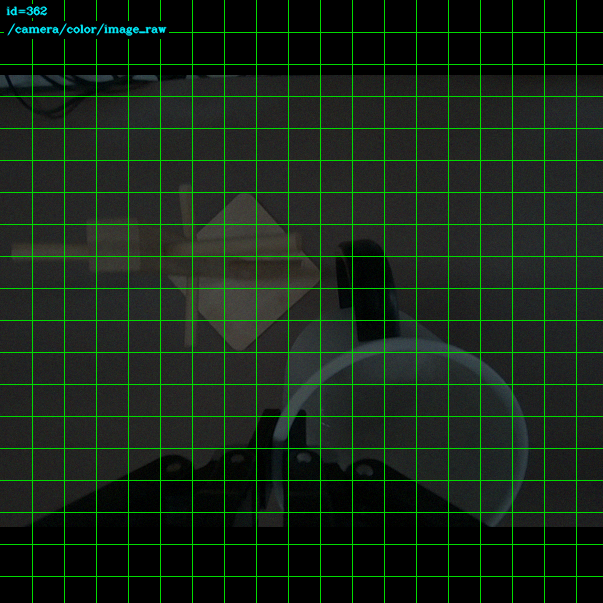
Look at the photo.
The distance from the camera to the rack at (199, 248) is 19.6 centimetres.
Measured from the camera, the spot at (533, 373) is 51.1 centimetres away.
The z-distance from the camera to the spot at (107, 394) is 52.2 centimetres.
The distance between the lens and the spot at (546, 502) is 52.0 centimetres.
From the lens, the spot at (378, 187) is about 50.1 centimetres away.
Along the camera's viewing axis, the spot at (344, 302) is 18.1 centimetres out.
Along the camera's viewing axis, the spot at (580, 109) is 49.2 centimetres out.
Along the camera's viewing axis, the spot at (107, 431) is 52.5 centimetres out.
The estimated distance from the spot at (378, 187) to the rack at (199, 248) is 36.8 centimetres.
